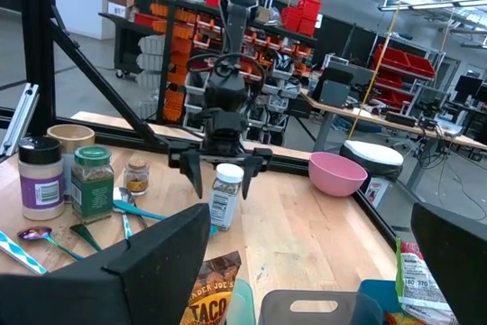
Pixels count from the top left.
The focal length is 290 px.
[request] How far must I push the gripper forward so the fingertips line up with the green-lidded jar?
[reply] about 27.5cm
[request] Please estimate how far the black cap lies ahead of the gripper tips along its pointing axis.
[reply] about 26.1cm
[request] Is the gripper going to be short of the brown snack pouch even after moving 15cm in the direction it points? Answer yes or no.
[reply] no
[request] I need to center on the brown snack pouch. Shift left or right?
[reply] left
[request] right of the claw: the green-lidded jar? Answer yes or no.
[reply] no
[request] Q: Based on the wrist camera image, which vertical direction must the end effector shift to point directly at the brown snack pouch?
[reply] down
